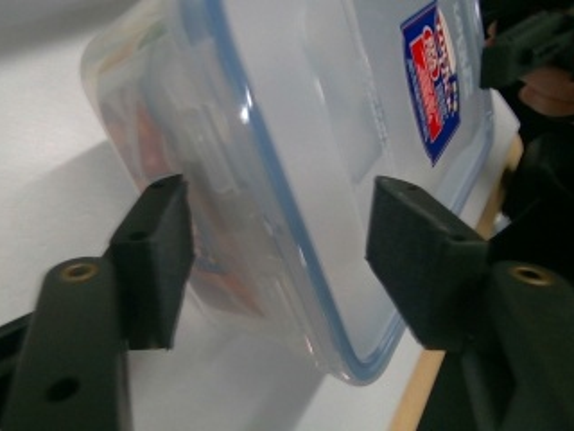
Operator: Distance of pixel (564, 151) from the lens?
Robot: 361 millimetres.
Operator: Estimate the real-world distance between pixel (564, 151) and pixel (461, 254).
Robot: 366 millimetres.
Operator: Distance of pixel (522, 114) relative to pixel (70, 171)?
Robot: 439 millimetres.
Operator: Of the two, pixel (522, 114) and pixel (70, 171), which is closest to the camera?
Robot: Pixel (70, 171).
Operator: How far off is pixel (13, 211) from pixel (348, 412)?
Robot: 161 millimetres.
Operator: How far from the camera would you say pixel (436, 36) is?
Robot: 204 millimetres.
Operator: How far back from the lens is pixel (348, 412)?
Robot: 178 millimetres.
